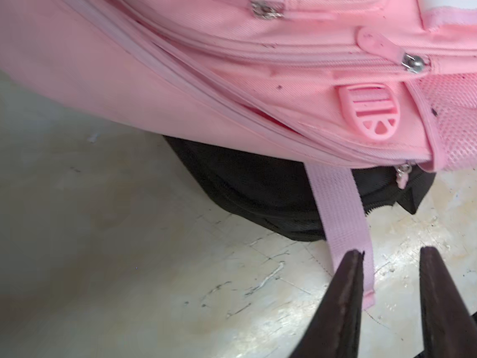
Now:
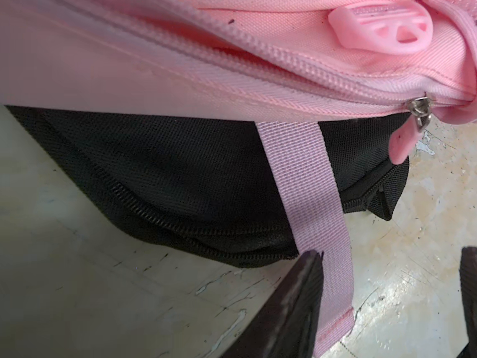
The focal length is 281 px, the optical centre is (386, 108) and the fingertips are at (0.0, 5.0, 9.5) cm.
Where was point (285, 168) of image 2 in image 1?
[322, 189]
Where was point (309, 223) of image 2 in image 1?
[337, 223]
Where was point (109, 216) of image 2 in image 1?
[203, 186]
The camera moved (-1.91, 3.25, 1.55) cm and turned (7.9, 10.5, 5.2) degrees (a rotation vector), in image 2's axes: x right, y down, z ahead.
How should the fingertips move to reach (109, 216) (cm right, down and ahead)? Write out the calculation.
Same point in image 1: (203, 186)
Lens distortion: small
Corrected for the turn = (203, 186) rotated by (-7.9, -10.5, -5.2) degrees = (116, 269)
Disparity in y = 269 − 216 = 53 px
Pixels from centre = 269 − 108 = 161 px
Depth = (focal length × move down − pixels from centre × move ahead) ÷ disparity = (281 × 3.25 − 161 × 1.55) ÷ 53 = (913.25 − 249.55) ÷ 53 = 663.7 ÷ 53 = 12.5 cm
Right of the camera ≈ -12.4 cm
Down from the camera ≈ 4.5 cm
Offset = (right, down, depth) − fingertips = (-12.4, 4.5, 12.5) − (0.0, 5.0, 9.5) = (-12.4, -0.5, 3.0) cm
Between the fingers? no
